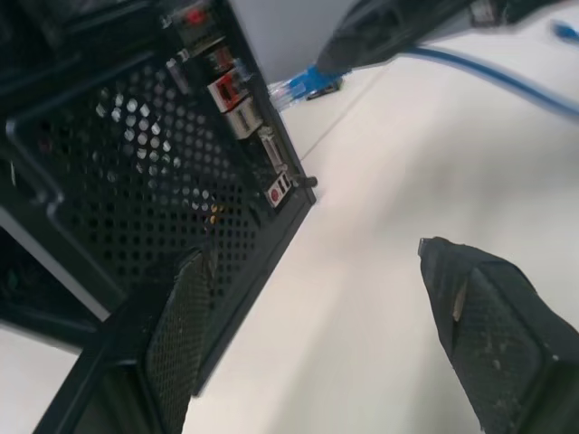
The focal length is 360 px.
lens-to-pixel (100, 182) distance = 0.160 meters
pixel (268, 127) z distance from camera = 0.260 meters
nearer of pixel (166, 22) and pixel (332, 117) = pixel (166, 22)
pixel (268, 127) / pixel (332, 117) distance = 0.215 meters
